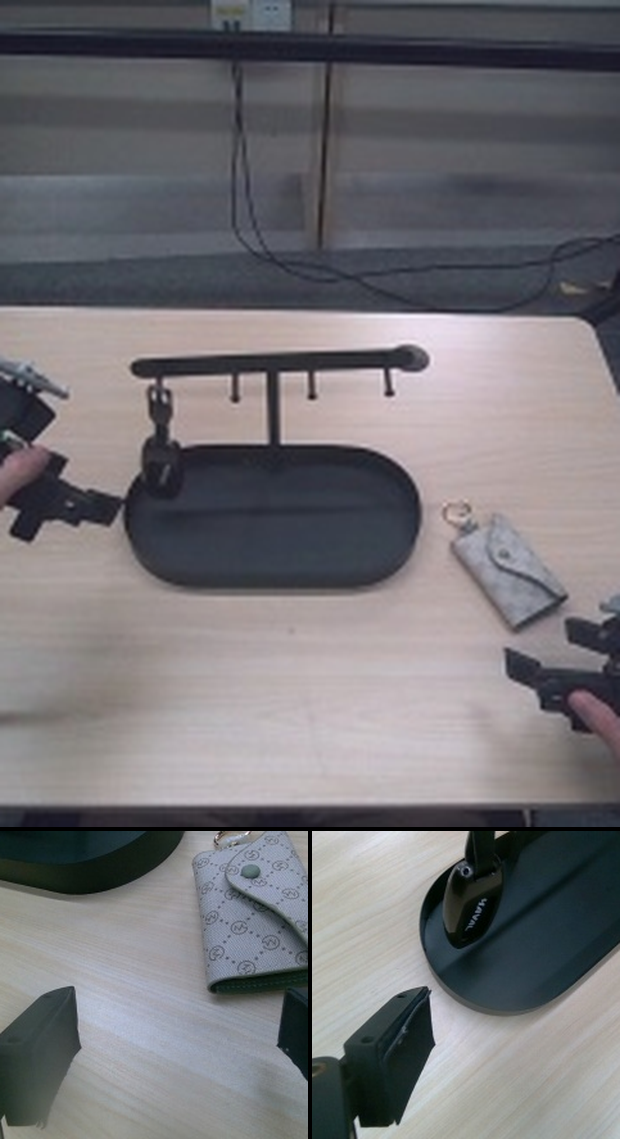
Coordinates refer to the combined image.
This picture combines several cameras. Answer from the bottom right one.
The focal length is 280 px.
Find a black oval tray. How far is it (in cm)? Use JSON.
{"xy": [566, 926], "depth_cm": 28.7}
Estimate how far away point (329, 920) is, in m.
0.25
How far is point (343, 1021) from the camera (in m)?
0.23
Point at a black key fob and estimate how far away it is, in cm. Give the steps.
Pixel: (470, 911)
Opposite edges: (447, 882), (501, 896)
Apparent span = sqrt((501 - 447)^2 + (896 - 882)^2) = 56 px
Actual span: about 4.0 cm
Depth = focal length * actual span / apparent span = 280 * 4.0 / 56 = 20.0 cm
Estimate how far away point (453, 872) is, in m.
0.18
